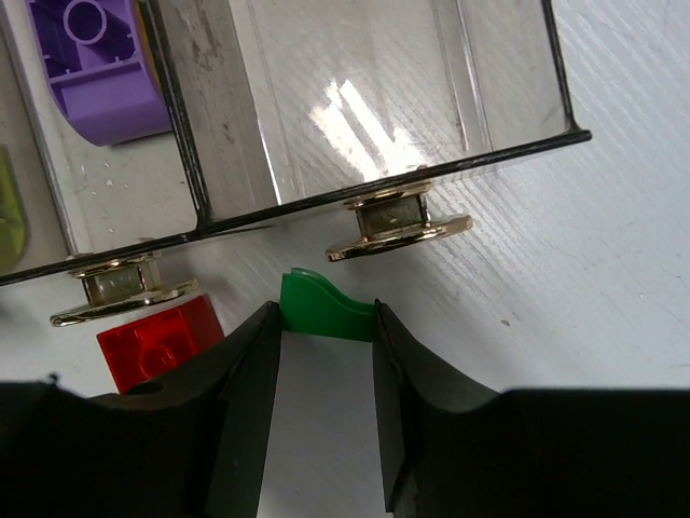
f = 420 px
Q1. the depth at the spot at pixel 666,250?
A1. 0.141 metres.

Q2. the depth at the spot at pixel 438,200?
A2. 0.146 metres.

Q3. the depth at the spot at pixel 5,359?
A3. 0.168 metres.

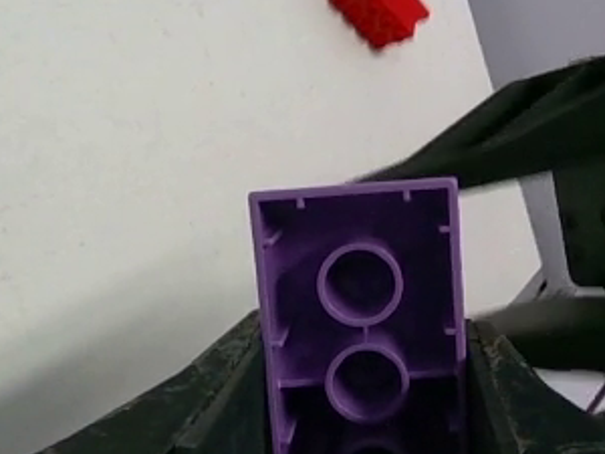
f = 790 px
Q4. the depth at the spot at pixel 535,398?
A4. 0.097 metres.

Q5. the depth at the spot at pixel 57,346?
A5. 0.334 metres.

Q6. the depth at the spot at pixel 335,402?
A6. 0.120 metres.

